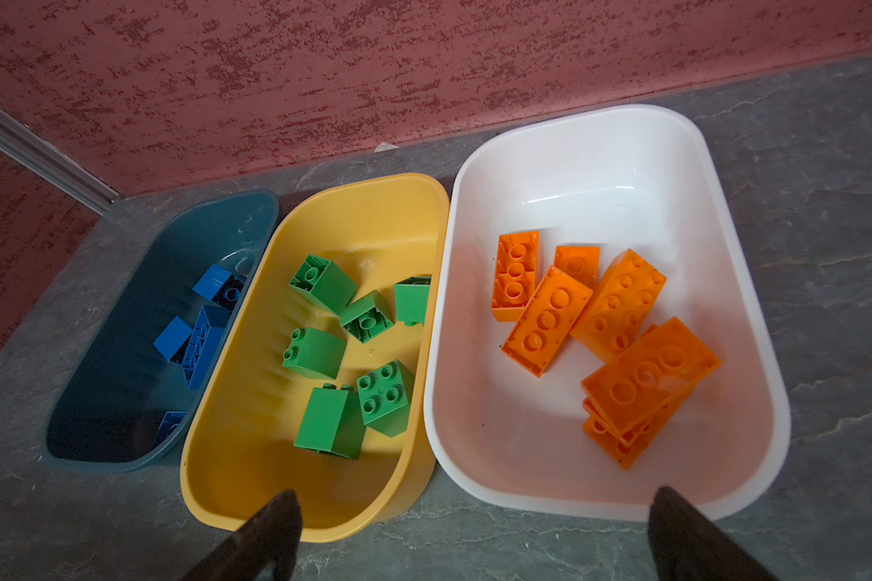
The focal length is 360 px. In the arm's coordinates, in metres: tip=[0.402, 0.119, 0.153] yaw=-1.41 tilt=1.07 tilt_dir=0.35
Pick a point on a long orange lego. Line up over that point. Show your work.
Long orange lego: at (558, 301)
Spot straight below the gripper: (545, 535)
Offset right in the picture ~ 0.029 m
Offset up in the picture ~ 0.124 m
Picture right, in the arm's axes = (cos(yaw), sin(yaw)) = (cos(-1.41), sin(-1.41)) = (0.160, -0.987)
Picture up, in the arm's axes = (-sin(yaw), cos(yaw)) = (0.987, 0.160)
Move = offset right * picture right + offset up * picture up = 0.029 * (0.160, -0.987) + 0.124 * (0.987, 0.160) = (0.127, -0.009) m
Goal = tip + move = (0.402, 0.119) + (0.127, -0.009) = (0.529, 0.110) m
Length of the move = sqrt(0.127**2 + (-0.009)**2) = 0.127 m
Lined up to begin with (within 0.02 m)? 0.127 >= 0.02, so no
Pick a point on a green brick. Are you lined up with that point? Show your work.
Green brick: at (385, 385)
Spot straight below the gripper: (545, 535)
Offset right in the picture ~ -0.087 m
Offset up in the picture ~ 0.080 m
Picture right, in the arm's axes = (cos(yaw), sin(yaw)) = (cos(-1.41), sin(-1.41)) = (0.160, -0.987)
Picture up, in the arm's axes = (-sin(yaw), cos(yaw)) = (0.987, 0.160)
Move = offset right * picture right + offset up * picture up = -0.087 * (0.160, -0.987) + 0.080 * (0.987, 0.160) = (0.065, 0.099) m
Goal = tip + move = (0.402, 0.119) + (0.065, 0.099) = (0.467, 0.218) m
Length of the move = sqrt(0.065**2 + 0.099**2) = 0.118 m
Lined up (within 0.02 m)? 0.118 >= 0.02, so no
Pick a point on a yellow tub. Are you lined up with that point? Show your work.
Yellow tub: at (375, 223)
Spot straight below the gripper: (545, 535)
Offset right in the picture ~ -0.124 m
Offset up in the picture ~ 0.237 m
Picture right, in the arm's axes = (cos(yaw), sin(yaw)) = (cos(-1.41), sin(-1.41)) = (0.160, -0.987)
Picture up, in the arm's axes = (-sin(yaw), cos(yaw)) = (0.987, 0.160)
Move = offset right * picture right + offset up * picture up = -0.124 * (0.160, -0.987) + 0.237 * (0.987, 0.160) = (0.214, 0.160) m
Goal = tip + move = (0.402, 0.119) + (0.214, 0.160) = (0.616, 0.279) m
Length of the move = sqrt(0.214**2 + 0.160**2) = 0.267 m
Lined up (within 0.02 m)? 0.267 >= 0.02, so no
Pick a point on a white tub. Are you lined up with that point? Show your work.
White tub: at (608, 179)
Spot straight below the gripper: (545, 535)
Offset right in the picture ~ 0.083 m
Offset up in the picture ~ 0.230 m
Picture right, in the arm's axes = (cos(yaw), sin(yaw)) = (cos(-1.41), sin(-1.41)) = (0.160, -0.987)
Picture up, in the arm's axes = (-sin(yaw), cos(yaw)) = (0.987, 0.160)
Move = offset right * picture right + offset up * picture up = 0.083 * (0.160, -0.987) + 0.230 * (0.987, 0.160) = (0.240, -0.045) m
Goal = tip + move = (0.402, 0.119) + (0.240, -0.045) = (0.642, 0.074) m
Length of the move = sqrt(0.240**2 + (-0.045)**2) = 0.244 m
Lined up (within 0.02 m)? 0.244 >= 0.02, so no
